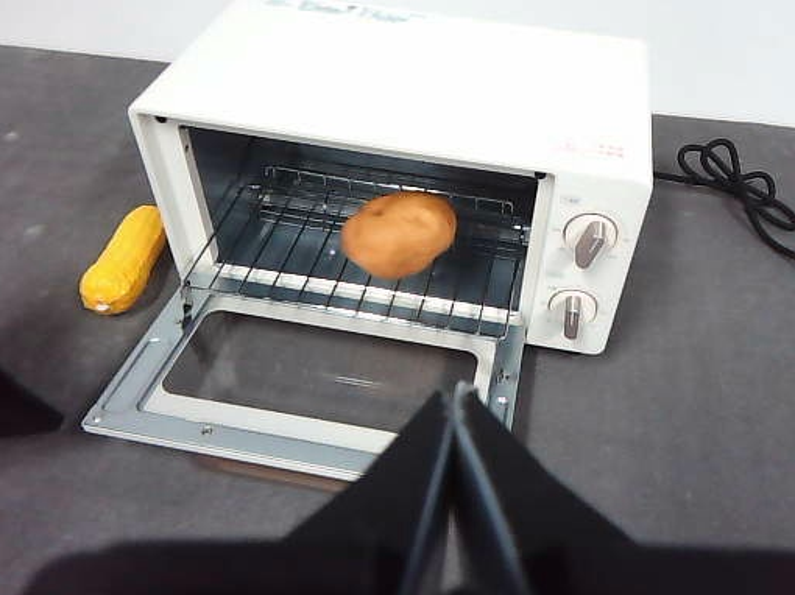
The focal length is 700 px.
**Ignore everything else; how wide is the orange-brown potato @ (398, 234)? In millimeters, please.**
Best guess: 63 millimetres.

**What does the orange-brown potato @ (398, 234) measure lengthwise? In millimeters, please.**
It's about 88 millimetres long.

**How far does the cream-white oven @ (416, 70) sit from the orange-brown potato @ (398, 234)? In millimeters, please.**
They're about 128 millimetres apart.

